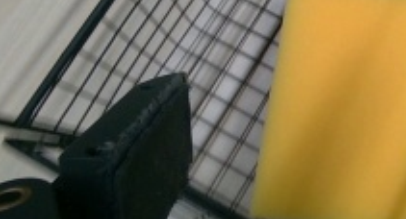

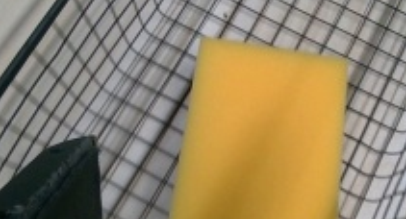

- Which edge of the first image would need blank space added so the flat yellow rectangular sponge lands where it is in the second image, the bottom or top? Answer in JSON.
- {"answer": "top"}
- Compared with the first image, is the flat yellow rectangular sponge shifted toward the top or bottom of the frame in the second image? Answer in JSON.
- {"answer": "bottom"}
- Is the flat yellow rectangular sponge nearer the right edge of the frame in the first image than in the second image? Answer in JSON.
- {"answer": "yes"}
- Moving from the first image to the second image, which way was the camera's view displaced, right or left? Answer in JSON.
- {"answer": "right"}
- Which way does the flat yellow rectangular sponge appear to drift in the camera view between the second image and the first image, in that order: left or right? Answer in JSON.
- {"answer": "right"}
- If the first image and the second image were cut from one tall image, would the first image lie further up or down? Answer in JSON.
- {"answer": "down"}
